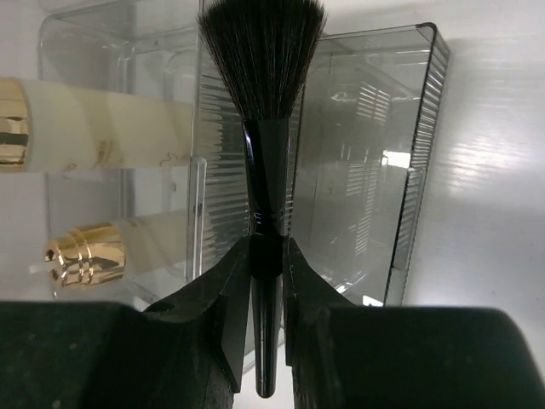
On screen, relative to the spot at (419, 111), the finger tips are lower.
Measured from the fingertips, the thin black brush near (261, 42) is 8.2 cm away.
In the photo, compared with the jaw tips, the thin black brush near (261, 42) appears higher.
